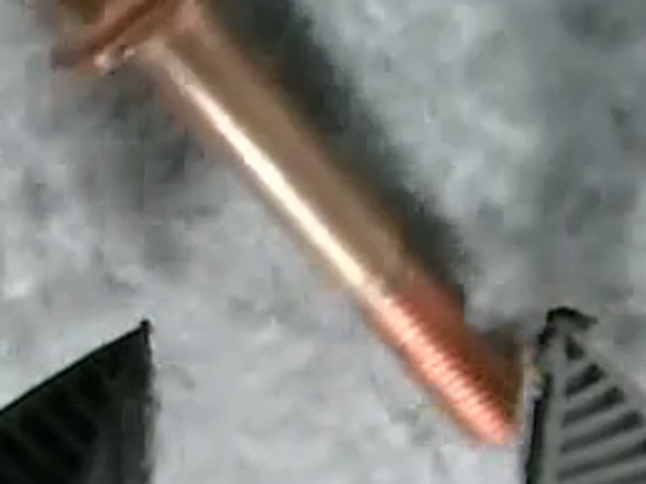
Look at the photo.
Quick check: how far is pixel 639,61 from the copper-coloured hex-flanged metal bolt seen at 260,143? No need to be exact.
approximately 0.04 metres
camera to the copper-coloured hex-flanged metal bolt seen at 260,143 distance pls
No need to be exact.
approximately 0.11 metres
0.34 metres: is pixel 352,432 farther than that from the camera? Write 1 for yes and 0 for no.
0
